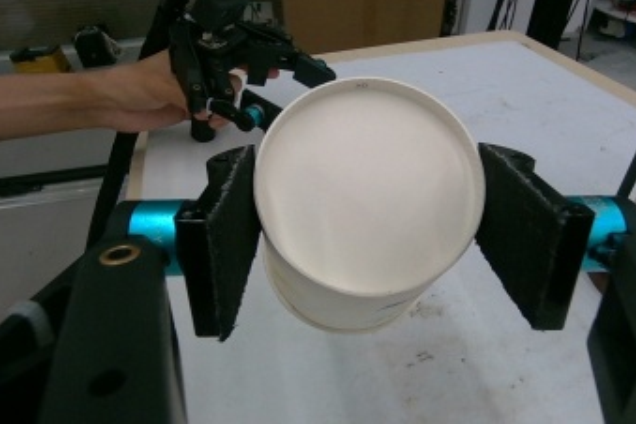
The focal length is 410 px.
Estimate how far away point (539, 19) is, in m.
1.223
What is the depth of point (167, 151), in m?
0.394
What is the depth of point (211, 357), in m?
0.230
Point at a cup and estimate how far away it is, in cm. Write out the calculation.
Pixel: (370, 184)
Edges: (257, 204), (483, 204)
Apparent size = 483 - 257 = 226 px
Real size ~ 5.3 cm
Depth = focal length * real size / apparent size = 410 * 5.3 / 226 = 9.6 cm
